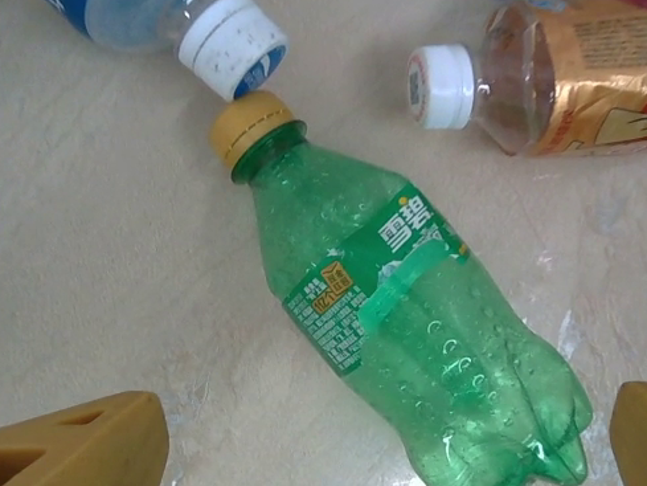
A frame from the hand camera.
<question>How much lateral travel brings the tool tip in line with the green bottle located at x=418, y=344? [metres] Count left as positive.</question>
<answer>-0.010</answer>
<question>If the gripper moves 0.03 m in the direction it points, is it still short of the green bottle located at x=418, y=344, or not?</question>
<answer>Yes</answer>
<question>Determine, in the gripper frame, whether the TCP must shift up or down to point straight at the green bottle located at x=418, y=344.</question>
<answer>down</answer>
